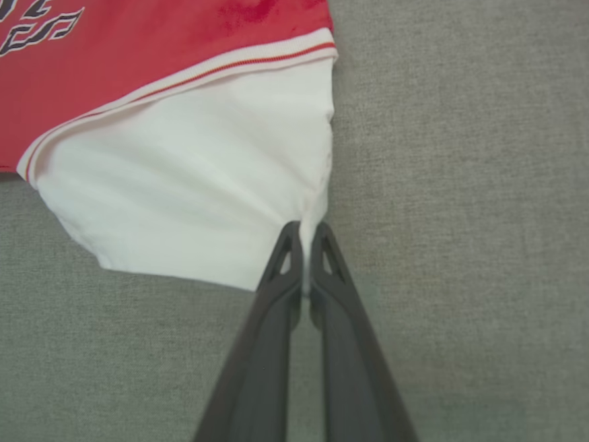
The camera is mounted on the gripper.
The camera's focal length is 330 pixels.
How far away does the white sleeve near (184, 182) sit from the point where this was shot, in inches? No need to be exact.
Roughly 6 in.
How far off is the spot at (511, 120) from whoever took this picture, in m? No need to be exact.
Roughly 0.14 m.
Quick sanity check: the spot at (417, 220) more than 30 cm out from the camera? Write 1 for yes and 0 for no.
0
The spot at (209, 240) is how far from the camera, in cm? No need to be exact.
Roughly 15 cm.
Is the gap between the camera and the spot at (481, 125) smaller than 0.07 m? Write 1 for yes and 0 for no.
0
